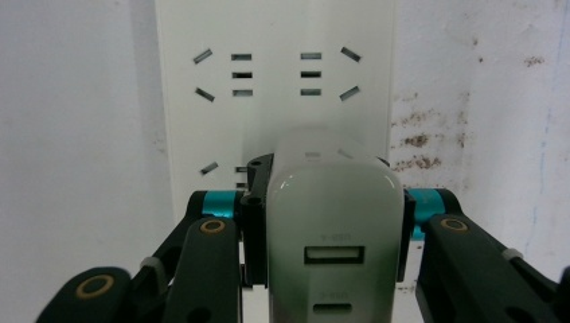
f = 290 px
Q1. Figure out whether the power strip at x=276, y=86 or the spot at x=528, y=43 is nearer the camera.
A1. power strip at x=276, y=86

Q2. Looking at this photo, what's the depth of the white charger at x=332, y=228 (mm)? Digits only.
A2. 64

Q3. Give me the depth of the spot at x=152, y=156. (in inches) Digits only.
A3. 5.6

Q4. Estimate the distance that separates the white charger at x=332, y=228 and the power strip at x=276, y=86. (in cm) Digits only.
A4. 6.2

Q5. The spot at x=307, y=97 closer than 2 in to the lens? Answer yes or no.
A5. No

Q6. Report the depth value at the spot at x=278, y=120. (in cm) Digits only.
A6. 11.0

